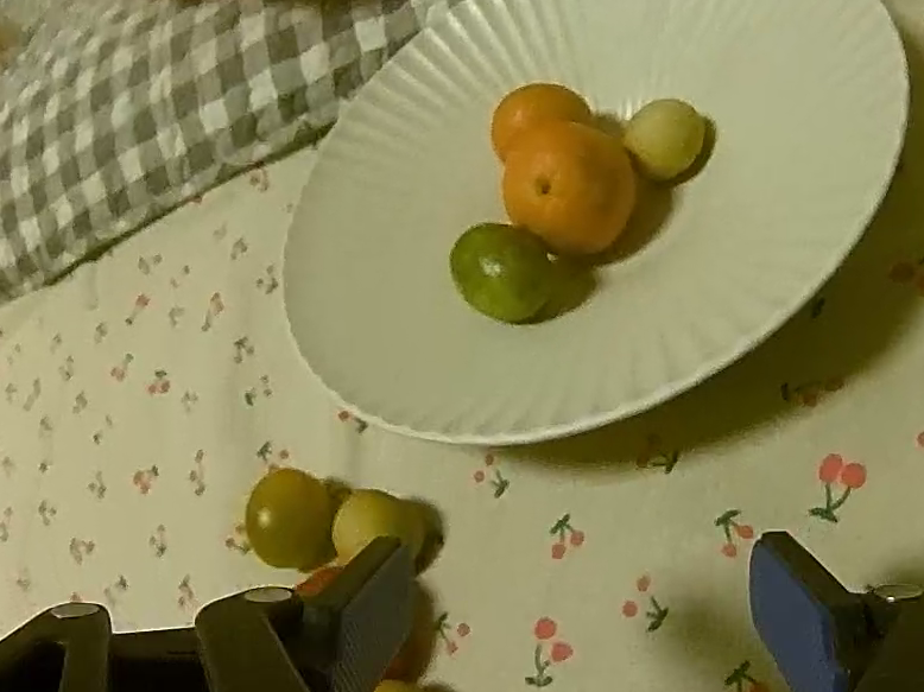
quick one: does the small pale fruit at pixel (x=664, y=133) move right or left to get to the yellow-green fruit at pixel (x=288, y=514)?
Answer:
left
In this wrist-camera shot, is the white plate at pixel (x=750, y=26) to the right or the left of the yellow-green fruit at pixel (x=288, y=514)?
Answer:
right
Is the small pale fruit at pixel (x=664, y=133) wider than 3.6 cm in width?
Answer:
no
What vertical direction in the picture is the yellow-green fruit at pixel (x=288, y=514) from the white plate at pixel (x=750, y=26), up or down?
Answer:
down
